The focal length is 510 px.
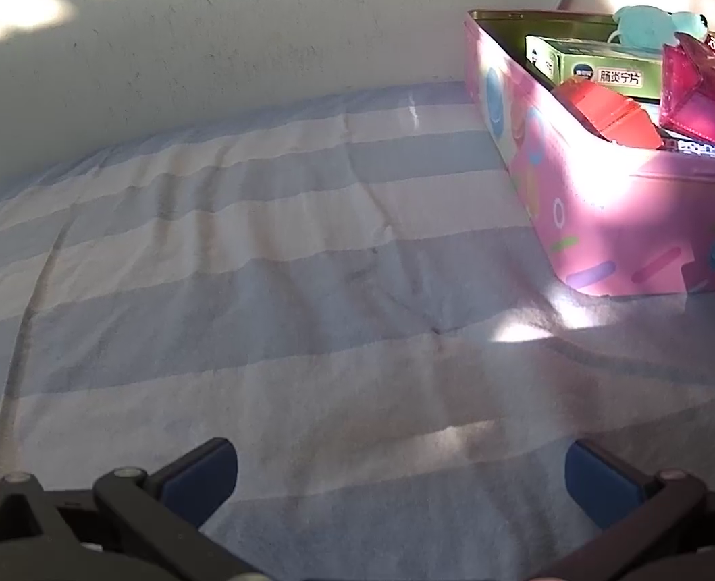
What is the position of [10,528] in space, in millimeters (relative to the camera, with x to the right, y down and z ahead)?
(-68, 43, 72)

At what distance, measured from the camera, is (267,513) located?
15.3 centimetres

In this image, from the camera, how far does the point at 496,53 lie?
0.276 m

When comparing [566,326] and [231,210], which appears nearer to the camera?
[566,326]

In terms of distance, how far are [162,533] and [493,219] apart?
225 mm

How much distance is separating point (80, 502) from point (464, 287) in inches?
6.96

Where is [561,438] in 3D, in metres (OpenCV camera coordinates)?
(0.070, 0.051, 0.158)

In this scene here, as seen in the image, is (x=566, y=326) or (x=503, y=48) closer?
(x=566, y=326)

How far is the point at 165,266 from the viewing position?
0.854ft

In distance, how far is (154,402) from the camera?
0.635 ft

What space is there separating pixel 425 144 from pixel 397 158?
1.06 inches

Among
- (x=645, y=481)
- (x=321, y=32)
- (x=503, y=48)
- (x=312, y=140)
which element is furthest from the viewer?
(x=321, y=32)

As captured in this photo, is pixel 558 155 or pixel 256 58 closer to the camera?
pixel 558 155

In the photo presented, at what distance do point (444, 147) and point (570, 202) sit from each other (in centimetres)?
14.7

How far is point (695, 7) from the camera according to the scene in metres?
0.394

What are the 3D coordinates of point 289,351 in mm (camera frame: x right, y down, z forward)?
(-28, 25, 205)

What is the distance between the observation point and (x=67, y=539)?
66 millimetres

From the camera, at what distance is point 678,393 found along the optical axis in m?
0.163

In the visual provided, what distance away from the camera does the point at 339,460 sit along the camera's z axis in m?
0.165

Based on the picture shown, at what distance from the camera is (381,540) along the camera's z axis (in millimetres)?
142

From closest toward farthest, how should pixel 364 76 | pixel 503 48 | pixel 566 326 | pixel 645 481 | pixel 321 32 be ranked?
pixel 645 481, pixel 566 326, pixel 503 48, pixel 321 32, pixel 364 76

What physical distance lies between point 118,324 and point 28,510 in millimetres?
166

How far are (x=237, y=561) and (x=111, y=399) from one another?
0.523 feet
